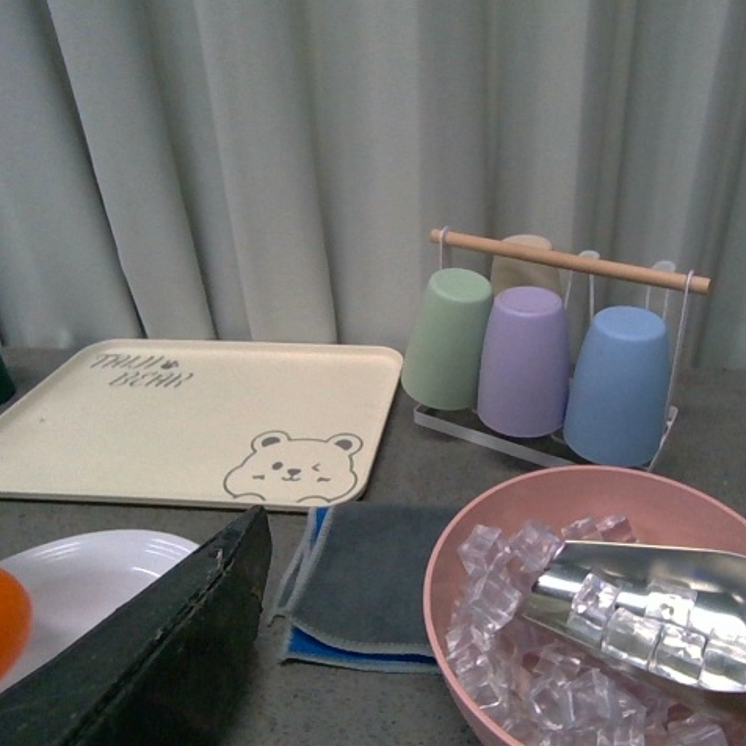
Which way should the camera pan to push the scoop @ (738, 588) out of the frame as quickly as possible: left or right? left
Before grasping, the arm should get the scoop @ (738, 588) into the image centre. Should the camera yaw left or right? right
